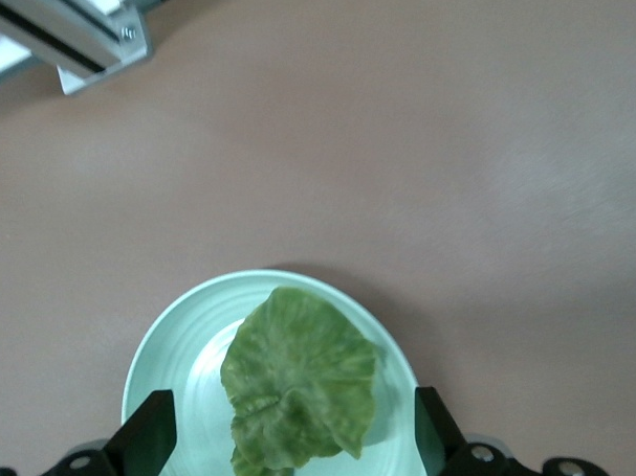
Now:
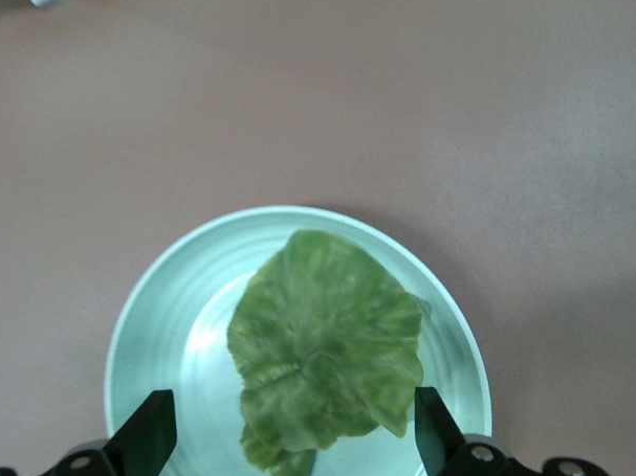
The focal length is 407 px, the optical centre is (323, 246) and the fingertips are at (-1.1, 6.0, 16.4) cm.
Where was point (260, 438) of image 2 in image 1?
[246, 458]
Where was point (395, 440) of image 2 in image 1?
[355, 461]
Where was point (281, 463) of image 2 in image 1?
out of view
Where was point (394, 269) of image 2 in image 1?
[355, 320]
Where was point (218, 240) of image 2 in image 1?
[214, 293]
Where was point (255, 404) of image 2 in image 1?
[242, 430]
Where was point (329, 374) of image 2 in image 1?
[302, 406]
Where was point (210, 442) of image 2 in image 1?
[206, 460]
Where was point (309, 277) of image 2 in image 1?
[286, 327]
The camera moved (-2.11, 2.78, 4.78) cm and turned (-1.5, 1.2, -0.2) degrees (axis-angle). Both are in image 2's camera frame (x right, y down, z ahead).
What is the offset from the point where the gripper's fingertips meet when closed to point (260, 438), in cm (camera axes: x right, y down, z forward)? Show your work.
Match in image 1: (246, 458)
Lens distortion: small
Without the rotation = (246, 458) rotated by (1.5, -1.2, 0.2) degrees = (237, 445)
Disparity in x = 237 - 260 = -23 px
Pixels from centre = 237 - 323 = -86 px
Depth = (focal length * move right - pixels from centre * move ahead) / disparity = (407 * (-2.11) - (-86) * 4.78) / (-23) = (-858.77 - (-411.08)) / (-23) = -447.69 / (-23) = 19.5 cm
Right of the camera = (x - centre x) * depth / focal length = (260 - 323) * 19.5 / 407 = -3.0 cm
Down from the camera = (y - centre y) * depth / focal length = (438 - 246) * 19.5 / 407 = 9.2 cm
From the fingertips = (right, down, depth) - fingertips = (-3.0, 9.2, 19.5) - (-1.1, 6.0, 16.4) = (-1.9, 3.2, 3.1) cm
Would the fingertips close on that exact spot? no
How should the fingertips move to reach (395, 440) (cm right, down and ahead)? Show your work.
Match in image 1: (355, 461)
Lens distortion: small
Without the rotation = (355, 461) rotated by (1.5, -1.2, 0.2) degrees = (345, 447)
Disparity in x = 345 - 395 = -50 px
Pixels from centre = 345 - 323 = 22 px
Depth = (focal length * move right - pixels from centre * move ahead) / disparity = (407 * (-2.11) - 22 * 4.78) / (-50) = (-858.77 - 105.16) / (-50) = -963.93 / (-50) = 19.3 cm
Right of the camera = (x - centre x) * depth / focal length = (395 - 323) * 19.3 / 407 = 3.4 cm
Down from the camera = (y - centre y) * depth / focal length = (440 - 246) * 19.3 / 407 = 9.2 cm
From the fingertips = (right, down, depth) - fingertips = (3.4, 9.2, 19.3) - (-1.1, 6.0, 16.4) = (4.5, 3.2, 2.9) cm
Would the fingertips close on that exact spot? no
